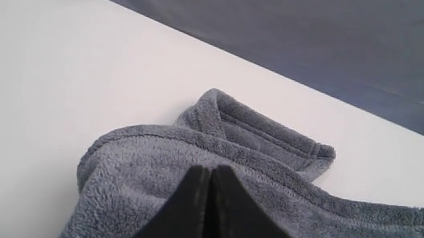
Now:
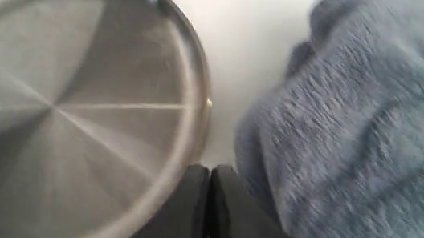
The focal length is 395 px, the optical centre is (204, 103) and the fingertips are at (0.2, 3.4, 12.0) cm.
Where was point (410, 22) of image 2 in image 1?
[137, 167]
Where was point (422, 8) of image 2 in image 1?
[147, 151]
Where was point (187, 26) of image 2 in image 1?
out of view
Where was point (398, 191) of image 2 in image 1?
out of view
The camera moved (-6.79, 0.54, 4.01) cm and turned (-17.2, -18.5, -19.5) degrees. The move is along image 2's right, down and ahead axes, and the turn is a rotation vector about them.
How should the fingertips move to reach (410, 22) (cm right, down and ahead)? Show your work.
Same point in image 1: (137, 167)
Lens distortion: small
Without the rotation = (137, 167) rotated by (17.2, 18.5, 19.5) degrees = (267, 45)
Parallax in x = 267 - 410 = -143 px
Pixels from centre = 267 - 204 = 63 px
Depth = (focal length * move right - pixels from centre * move ahead) / parallax = (395 * (-6.79) - 63 * 4.01) / (-143) = (-2682.05 - 252.63) / (-143) = -2934.68 / (-143) = 20.5 cm
Right of the camera = (x - centre x) * depth / focal length = (410 - 204) * 20.5 / 395 = 10.7 cm
Down from the camera = (y - centre y) * depth / focal length = (22 - 103) * 20.5 / 395 = -4.2 cm
Offset = (right, down, depth) - fingertips = (10.7, -4.2, 20.5) - (0.2, 3.4, 12.0) = (10.5, -7.6, 8.5) cm
Would the fingertips close on that exact spot? no
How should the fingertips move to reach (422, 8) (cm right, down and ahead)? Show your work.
Same point in image 1: (147, 151)
Lens distortion: small
Without the rotation = (147, 151) rotated by (17.2, 18.5, 19.5) degrees = (282, 33)
Parallax in x = 282 - 422 = -140 px
Pixels from centre = 282 - 204 = 78 px
Depth = (focal length * move right - pixels from centre * move ahead) / parallax = (395 * (-6.79) - 78 * 4.01) / (-140) = (-2682.05 - 312.78) / (-140) = -2994.83 / (-140) = 21.4 cm
Right of the camera = (x - centre x) * depth / focal length = (422 - 204) * 21.4 / 395 = 11.8 cm
Down from the camera = (y - centre y) * depth / focal length = (8 - 103) * 21.4 / 395 = -5.1 cm
Offset = (right, down, depth) - fingertips = (11.8, -5.1, 21.4) - (0.2, 3.4, 12.0) = (11.6, -8.5, 9.4) cm
Would the fingertips close on that exact spot? no
